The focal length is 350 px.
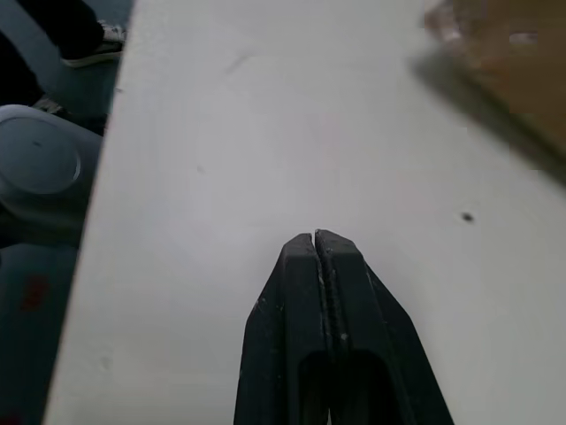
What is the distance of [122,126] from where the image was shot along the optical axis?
0.399 feet

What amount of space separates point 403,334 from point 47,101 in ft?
3.96

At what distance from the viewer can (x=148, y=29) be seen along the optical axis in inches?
5.46

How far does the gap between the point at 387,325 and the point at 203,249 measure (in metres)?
0.06

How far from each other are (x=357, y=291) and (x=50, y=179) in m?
0.24

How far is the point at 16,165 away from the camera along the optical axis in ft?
0.72

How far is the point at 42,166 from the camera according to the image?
9.21 inches

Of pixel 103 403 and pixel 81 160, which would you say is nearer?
pixel 103 403

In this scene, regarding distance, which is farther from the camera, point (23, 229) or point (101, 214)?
point (23, 229)

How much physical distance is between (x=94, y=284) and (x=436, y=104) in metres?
0.14

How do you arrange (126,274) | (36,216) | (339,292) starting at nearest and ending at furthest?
(339,292) < (126,274) < (36,216)

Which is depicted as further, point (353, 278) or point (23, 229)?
point (23, 229)

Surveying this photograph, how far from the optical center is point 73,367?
0.307 feet

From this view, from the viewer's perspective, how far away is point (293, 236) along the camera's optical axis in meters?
0.11

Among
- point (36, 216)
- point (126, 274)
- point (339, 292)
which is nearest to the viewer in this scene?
point (339, 292)

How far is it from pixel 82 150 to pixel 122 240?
0.19 meters

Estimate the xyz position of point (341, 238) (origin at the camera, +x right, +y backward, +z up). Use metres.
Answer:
(0.015, -0.086, -0.006)

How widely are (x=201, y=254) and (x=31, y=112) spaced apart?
8.52 inches

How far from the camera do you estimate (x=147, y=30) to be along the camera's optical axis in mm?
139

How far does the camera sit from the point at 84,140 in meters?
0.27

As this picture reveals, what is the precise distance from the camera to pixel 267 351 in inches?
2.43

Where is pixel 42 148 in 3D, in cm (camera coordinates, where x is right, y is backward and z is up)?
(-16.2, -23.6, 4.5)

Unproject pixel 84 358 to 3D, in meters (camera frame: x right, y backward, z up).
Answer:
(-0.053, -0.095, -0.040)
